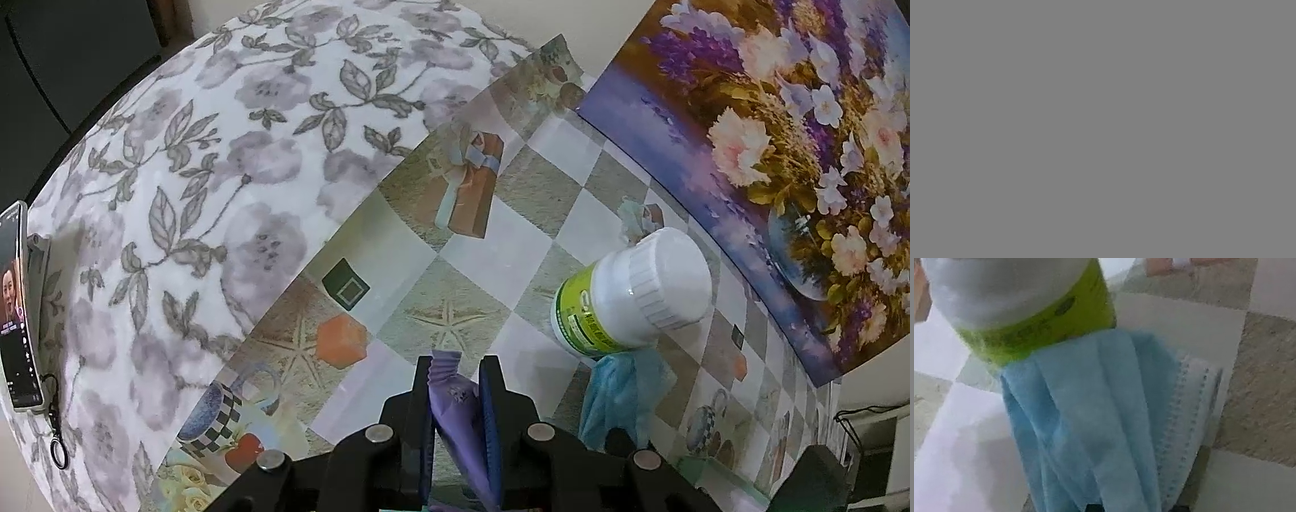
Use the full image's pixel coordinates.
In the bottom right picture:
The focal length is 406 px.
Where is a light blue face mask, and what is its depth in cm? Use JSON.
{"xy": [1106, 420], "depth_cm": 11.7}
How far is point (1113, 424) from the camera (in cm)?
11.6
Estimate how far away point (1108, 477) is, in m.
0.112
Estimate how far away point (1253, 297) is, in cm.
17.5
